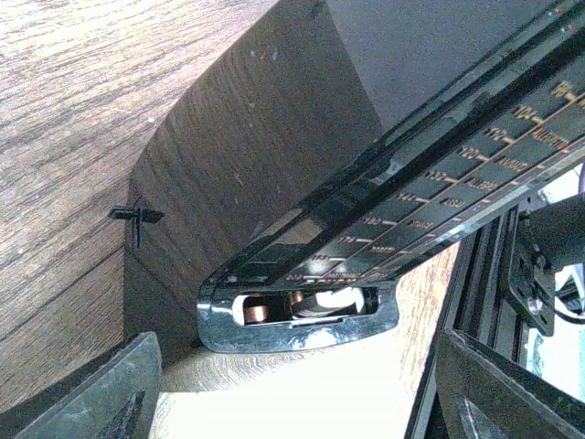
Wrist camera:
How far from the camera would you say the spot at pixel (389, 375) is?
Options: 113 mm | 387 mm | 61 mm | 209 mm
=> 209 mm
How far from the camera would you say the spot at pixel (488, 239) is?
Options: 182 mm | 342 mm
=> 342 mm
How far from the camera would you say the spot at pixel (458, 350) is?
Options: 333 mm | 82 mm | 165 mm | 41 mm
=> 82 mm
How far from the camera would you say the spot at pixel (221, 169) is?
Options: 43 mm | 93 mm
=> 93 mm
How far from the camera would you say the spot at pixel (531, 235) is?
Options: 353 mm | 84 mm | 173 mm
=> 353 mm
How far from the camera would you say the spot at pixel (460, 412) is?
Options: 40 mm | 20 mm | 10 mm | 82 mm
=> 82 mm
